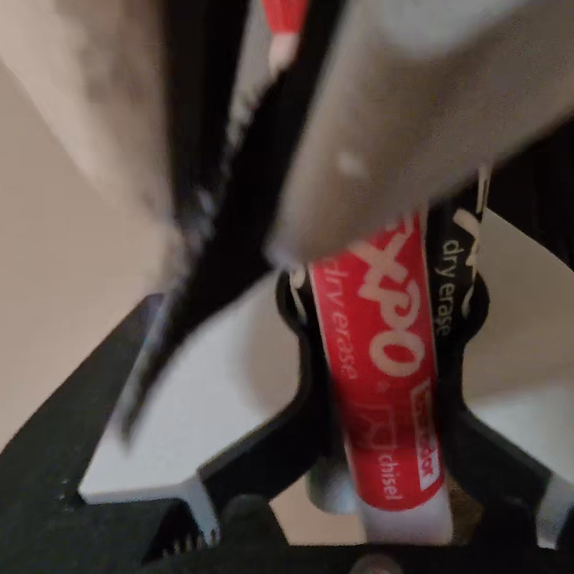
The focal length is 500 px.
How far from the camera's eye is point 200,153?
3.4cm

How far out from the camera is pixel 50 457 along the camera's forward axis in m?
0.076

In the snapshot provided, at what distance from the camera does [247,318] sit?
0.093 meters

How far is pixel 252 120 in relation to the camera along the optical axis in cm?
3.8

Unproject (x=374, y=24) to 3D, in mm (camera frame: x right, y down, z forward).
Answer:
(4, -12, 22)

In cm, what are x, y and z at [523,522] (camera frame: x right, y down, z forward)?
(2.8, 2.7, 5.7)

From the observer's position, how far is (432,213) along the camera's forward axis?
0.249ft

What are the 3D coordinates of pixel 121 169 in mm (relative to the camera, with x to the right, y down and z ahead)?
(-10, -8, 34)

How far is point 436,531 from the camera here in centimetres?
9.2

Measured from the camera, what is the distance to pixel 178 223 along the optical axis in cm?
3.8

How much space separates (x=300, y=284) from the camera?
3.59 inches

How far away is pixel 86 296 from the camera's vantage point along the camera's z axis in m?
0.171
